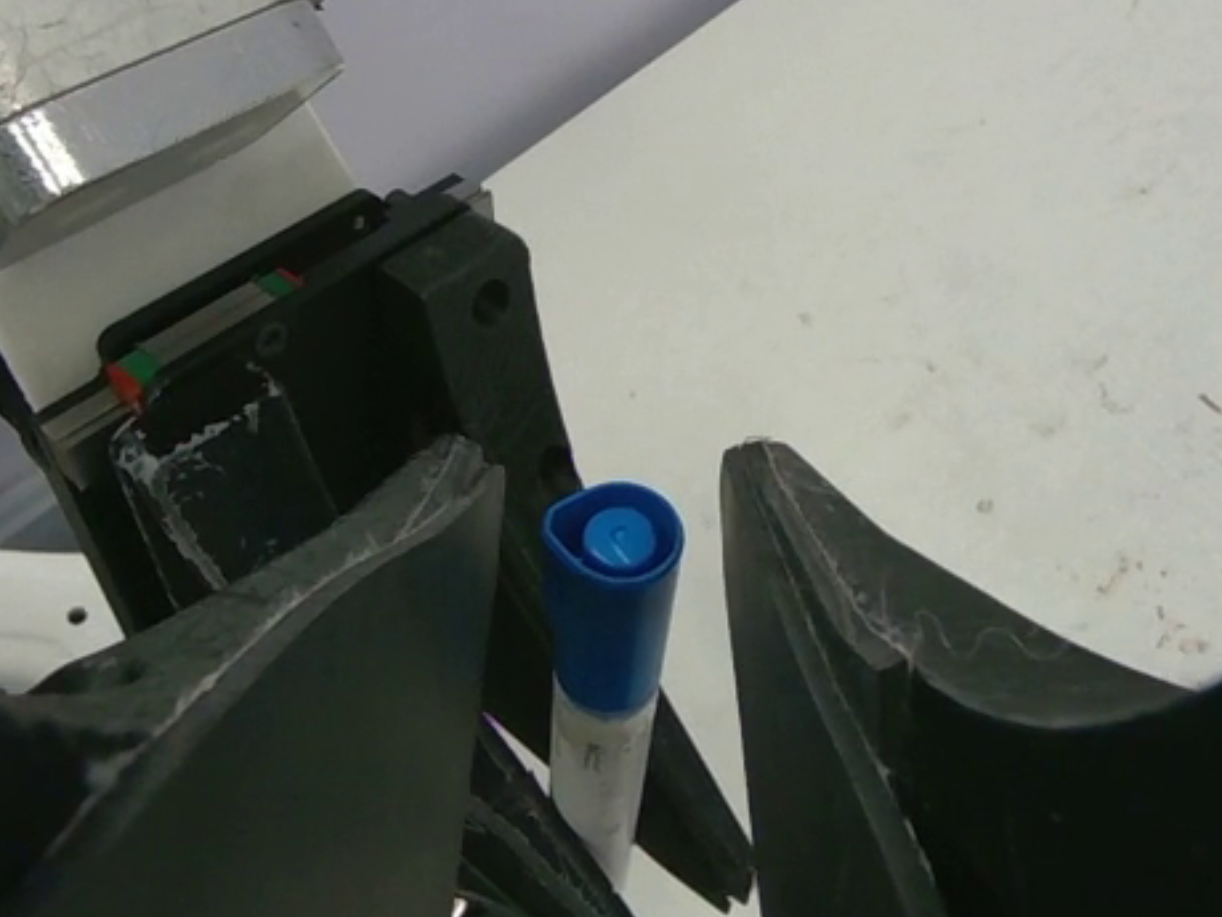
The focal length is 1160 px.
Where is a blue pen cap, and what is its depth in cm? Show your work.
Pixel: (609, 527)
Edge pixels: (545, 599), (673, 599)
Apparent size = 673 − 545 = 128 px
Real size ≈ 1.5 cm
Depth = focal length × real size ÷ apparent size = 1160 × 1.5 ÷ 128 = 13.6 cm
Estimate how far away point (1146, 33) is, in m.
0.640
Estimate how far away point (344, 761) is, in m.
0.069
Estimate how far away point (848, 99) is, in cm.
67.8
